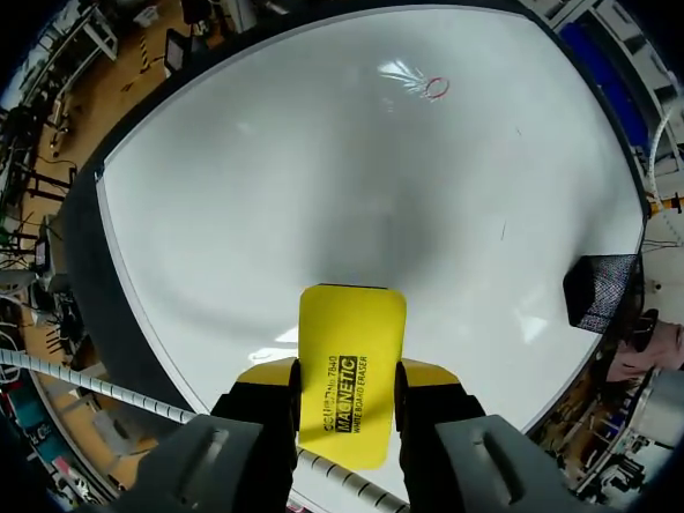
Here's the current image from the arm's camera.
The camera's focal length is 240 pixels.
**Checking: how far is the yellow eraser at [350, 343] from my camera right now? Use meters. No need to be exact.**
Around 0.09 m

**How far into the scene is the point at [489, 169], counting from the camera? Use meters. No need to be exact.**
Around 0.19 m

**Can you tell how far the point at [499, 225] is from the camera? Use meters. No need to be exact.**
Around 0.19 m

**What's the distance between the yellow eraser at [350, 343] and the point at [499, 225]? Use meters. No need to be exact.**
Around 0.19 m

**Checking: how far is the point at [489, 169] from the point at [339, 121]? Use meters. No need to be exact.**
Around 0.15 m

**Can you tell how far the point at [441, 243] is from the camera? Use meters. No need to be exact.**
Around 0.19 m

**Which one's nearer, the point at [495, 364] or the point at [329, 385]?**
The point at [329, 385]

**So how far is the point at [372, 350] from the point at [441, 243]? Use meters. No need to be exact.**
Around 0.13 m

